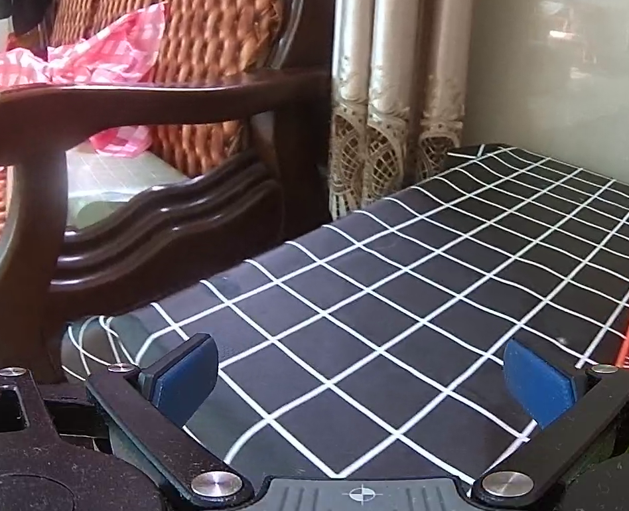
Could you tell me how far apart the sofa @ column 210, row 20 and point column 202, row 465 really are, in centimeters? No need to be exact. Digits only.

86

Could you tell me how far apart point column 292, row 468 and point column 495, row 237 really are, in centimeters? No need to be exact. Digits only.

26

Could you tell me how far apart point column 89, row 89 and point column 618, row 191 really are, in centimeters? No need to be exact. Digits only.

58

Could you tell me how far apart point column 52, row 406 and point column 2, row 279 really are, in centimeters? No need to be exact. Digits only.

51

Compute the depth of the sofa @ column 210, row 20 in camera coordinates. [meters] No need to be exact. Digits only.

0.79

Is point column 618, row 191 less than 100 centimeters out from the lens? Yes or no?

yes

